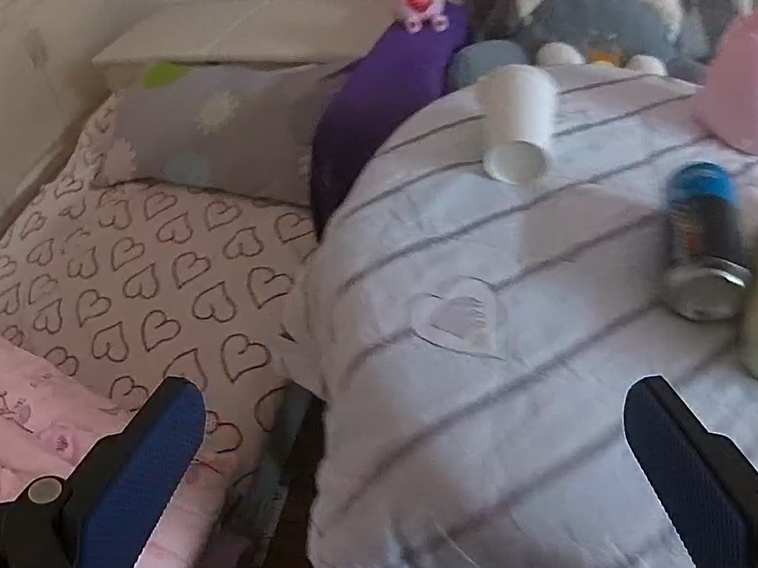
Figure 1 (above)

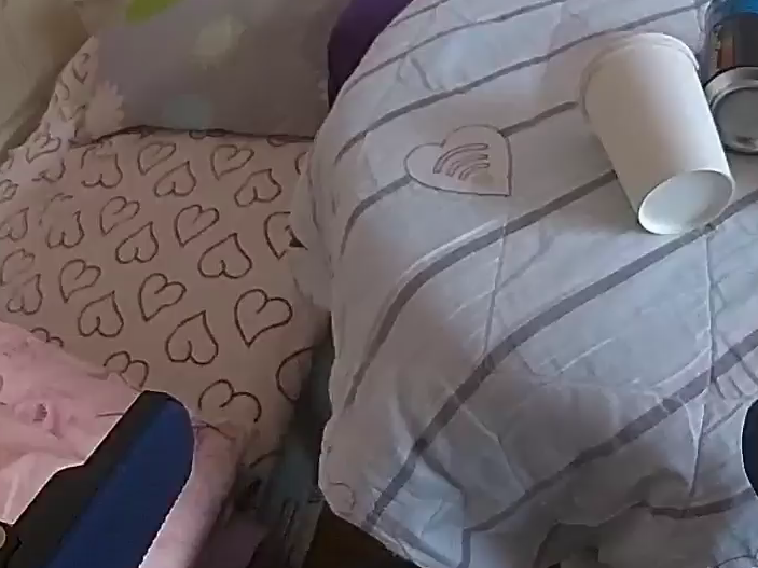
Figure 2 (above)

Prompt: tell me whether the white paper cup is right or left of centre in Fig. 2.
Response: right

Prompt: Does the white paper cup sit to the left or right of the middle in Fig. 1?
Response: right

